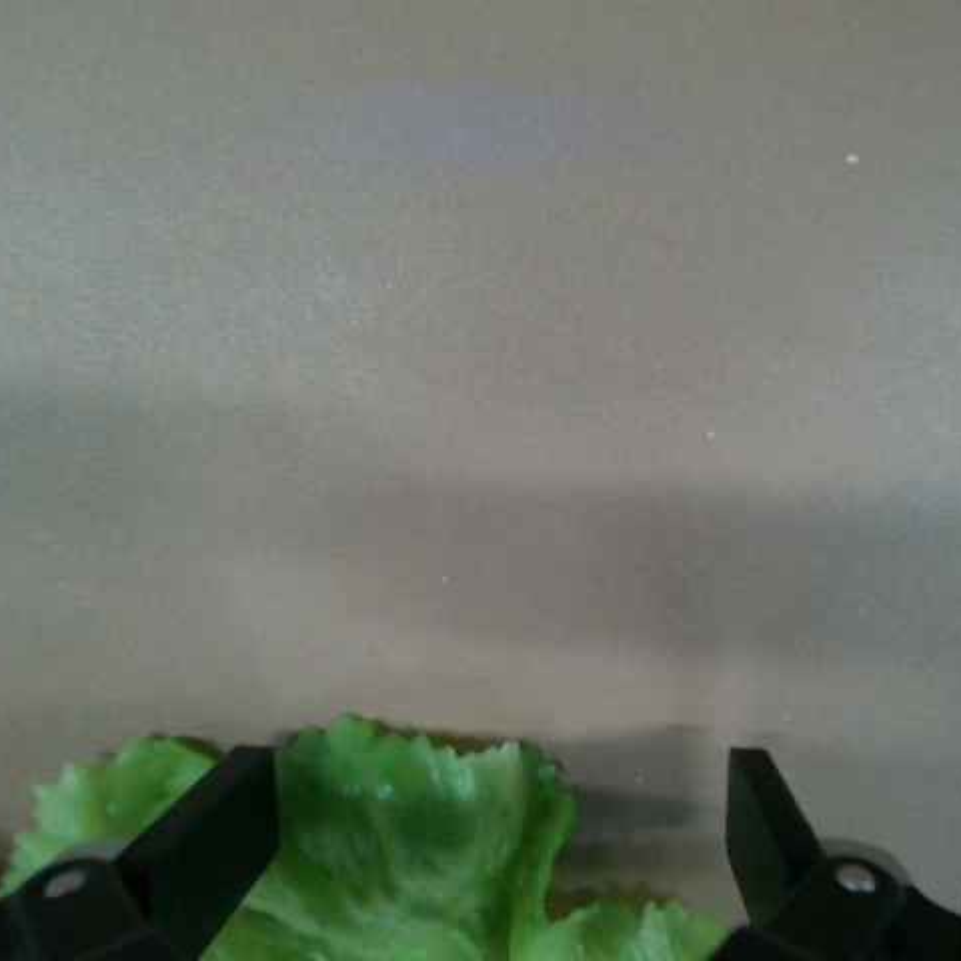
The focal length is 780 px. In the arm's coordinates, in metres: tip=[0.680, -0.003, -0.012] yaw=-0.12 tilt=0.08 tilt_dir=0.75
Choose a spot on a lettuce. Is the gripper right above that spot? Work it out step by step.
Lettuce: pixel (395, 841)
Spot straight below the gripper: (508, 765)
Error right in the picture ≈ -0.020 m
Error up in the picture ≈ -0.002 m
Picture right, in the arm's axes = (cos(yaw), sin(yaw)) = (cos(-0.12), sin(-0.12)) = (0.993, -0.120)
Picture up, in the arm's axes = (-sin(yaw), cos(yaw)) = (0.120, 0.993)
Move = error right × picture right + error up × picture up = -0.020 × (0.993, -0.120) + (-0.002) × (0.120, 0.993) = (-0.020, 0.000) m
Goal = tip + move = (0.680, -0.003) + (-0.020, 0.000) = (0.660, -0.003) m
Length of the move = √((-0.020)² + 0.000²) = 0.02000 m
Lined up (within 0.02 m)? 0.02000 ≥ 0.02, so no
